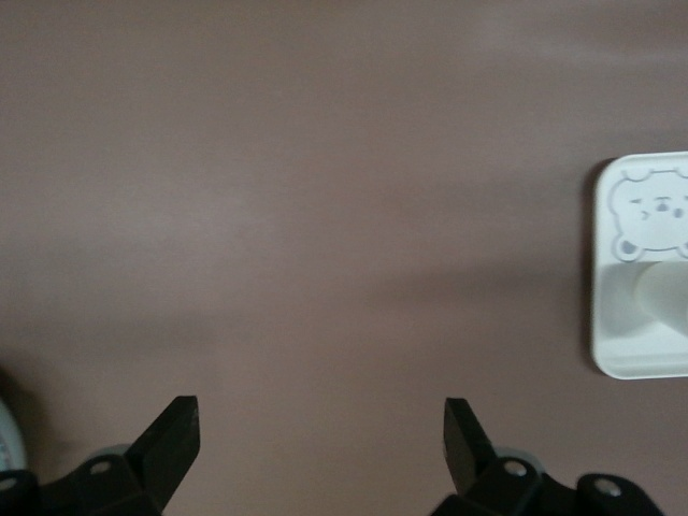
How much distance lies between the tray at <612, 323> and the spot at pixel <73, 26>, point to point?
Close to 23.7 inches.

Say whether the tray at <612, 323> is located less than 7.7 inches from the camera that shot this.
No.

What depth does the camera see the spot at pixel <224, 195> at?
Around 16.2 inches.

